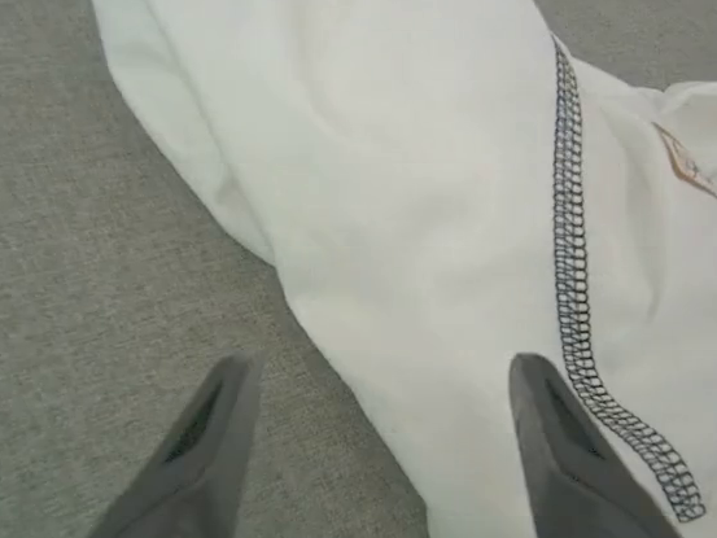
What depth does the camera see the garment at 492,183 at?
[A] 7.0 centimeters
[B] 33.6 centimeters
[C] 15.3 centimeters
C
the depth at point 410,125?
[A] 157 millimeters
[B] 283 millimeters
A
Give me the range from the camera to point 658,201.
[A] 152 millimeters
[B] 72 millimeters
A
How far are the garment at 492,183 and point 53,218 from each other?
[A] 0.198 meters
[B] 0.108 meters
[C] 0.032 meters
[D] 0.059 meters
B
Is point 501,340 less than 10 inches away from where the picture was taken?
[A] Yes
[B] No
A
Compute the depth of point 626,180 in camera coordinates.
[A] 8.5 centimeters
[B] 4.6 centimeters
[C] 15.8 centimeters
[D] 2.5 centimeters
C
